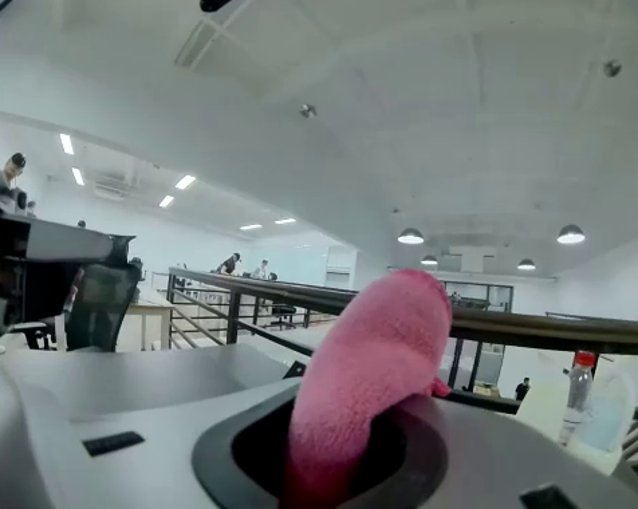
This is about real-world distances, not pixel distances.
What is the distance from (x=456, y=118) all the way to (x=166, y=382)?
3.889 metres

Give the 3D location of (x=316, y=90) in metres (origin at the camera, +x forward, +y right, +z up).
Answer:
(2.443, -0.039, 2.285)

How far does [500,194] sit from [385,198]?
2.730 meters

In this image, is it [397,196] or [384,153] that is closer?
[384,153]

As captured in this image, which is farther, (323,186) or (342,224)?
(342,224)

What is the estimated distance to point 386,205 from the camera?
17.245ft

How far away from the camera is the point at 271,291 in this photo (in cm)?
84.0

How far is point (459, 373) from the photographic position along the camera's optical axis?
5.909 meters

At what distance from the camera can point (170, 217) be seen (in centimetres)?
604.1

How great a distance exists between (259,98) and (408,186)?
3.422m

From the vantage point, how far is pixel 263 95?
254.1 cm

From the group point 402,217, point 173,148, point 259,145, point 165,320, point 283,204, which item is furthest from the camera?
point 402,217

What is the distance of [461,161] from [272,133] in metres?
3.317

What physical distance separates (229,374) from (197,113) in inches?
113.03

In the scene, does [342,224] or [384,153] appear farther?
[342,224]

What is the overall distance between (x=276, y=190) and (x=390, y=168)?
235.0 centimetres

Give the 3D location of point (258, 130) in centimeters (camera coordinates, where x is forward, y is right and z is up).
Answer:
(267.3, -87.4, 179.9)

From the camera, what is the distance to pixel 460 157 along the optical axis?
3067 millimetres

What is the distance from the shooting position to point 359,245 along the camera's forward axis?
5.137 metres

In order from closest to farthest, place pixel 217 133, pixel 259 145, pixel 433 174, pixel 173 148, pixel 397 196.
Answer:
1. pixel 173 148
2. pixel 217 133
3. pixel 259 145
4. pixel 433 174
5. pixel 397 196

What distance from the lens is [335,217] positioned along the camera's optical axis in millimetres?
4258

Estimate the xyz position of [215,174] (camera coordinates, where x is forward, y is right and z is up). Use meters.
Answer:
(2.368, -1.310, 1.031)

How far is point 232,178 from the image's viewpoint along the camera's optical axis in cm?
254.9
